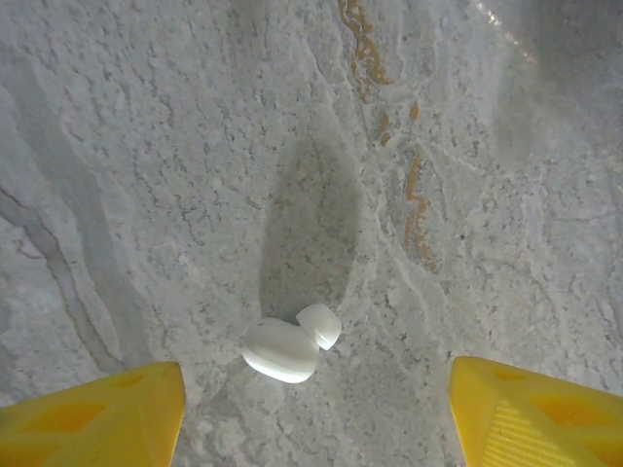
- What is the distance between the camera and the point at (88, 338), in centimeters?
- The depth is 12.0 cm.
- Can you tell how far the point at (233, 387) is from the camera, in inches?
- It's 4.6 in away.
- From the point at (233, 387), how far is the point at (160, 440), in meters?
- 0.037 m or so.
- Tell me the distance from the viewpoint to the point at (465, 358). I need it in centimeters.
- It's roughly 8.8 cm from the lens.
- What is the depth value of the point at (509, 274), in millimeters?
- Roughly 107 mm.
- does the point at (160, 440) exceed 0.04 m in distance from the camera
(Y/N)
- Y
